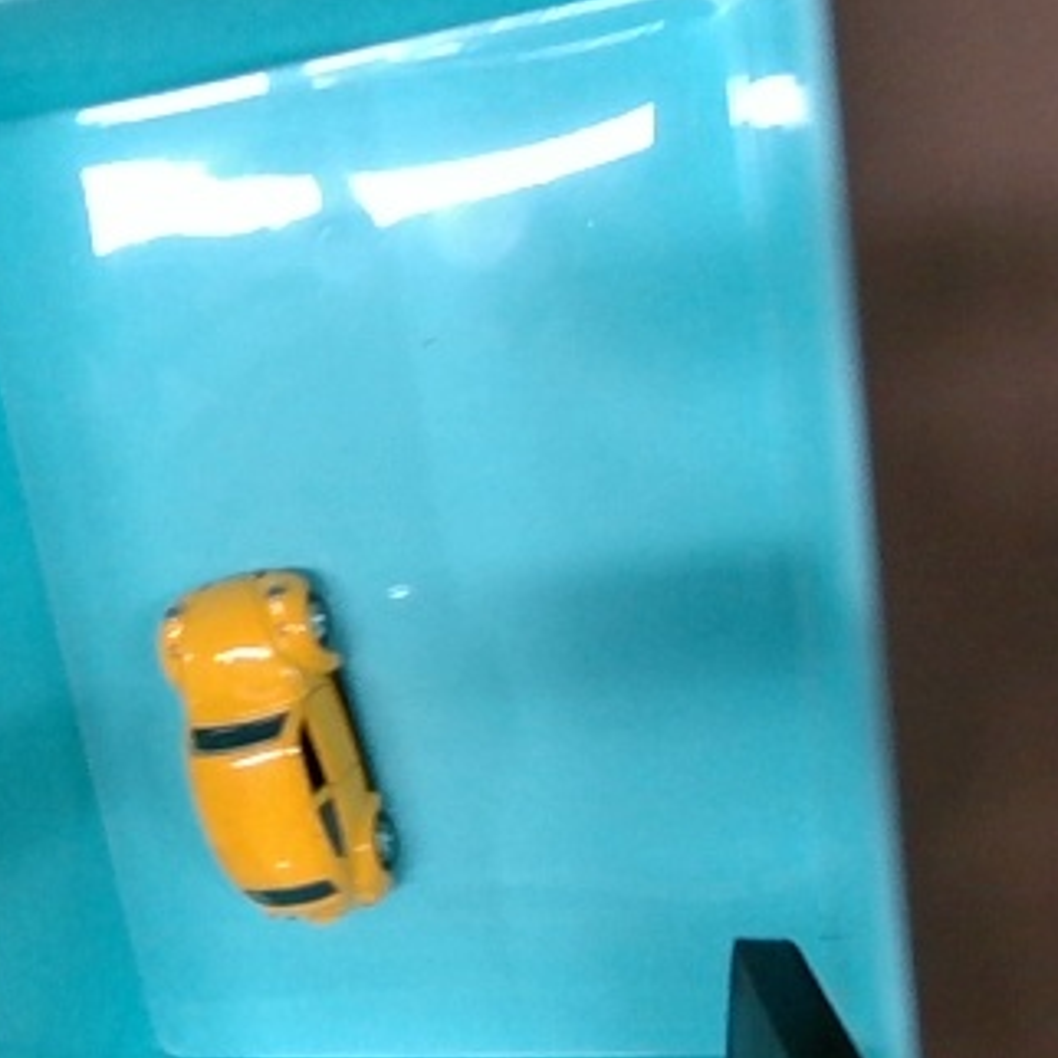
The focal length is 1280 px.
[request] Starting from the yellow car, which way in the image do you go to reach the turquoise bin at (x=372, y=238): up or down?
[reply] up
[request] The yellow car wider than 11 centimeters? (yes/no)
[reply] No.
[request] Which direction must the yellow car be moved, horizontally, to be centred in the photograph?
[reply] right
